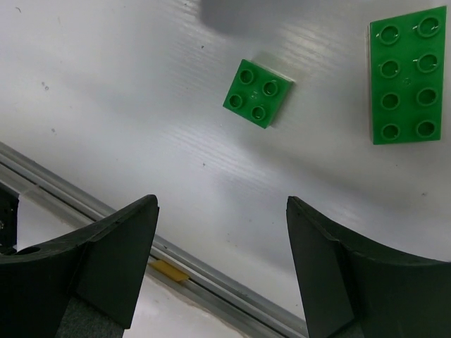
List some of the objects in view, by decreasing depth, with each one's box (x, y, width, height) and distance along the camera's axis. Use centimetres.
green toy brick: [223, 60, 69, 68]; 16.7 cm
green toy brick: [369, 6, 78, 138]; 13.4 cm

